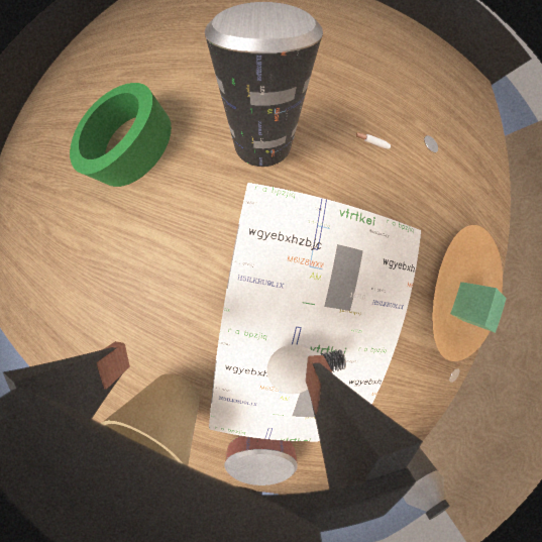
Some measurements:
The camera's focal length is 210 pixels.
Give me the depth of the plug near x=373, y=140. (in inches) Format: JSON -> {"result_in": 6.8}
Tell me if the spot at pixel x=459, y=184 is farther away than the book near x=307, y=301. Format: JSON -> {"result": true}
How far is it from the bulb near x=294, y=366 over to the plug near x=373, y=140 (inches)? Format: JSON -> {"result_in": 8.7}
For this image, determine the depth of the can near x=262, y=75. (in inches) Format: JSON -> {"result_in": 2.6}
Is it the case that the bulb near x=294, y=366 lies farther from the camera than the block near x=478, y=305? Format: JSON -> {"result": false}
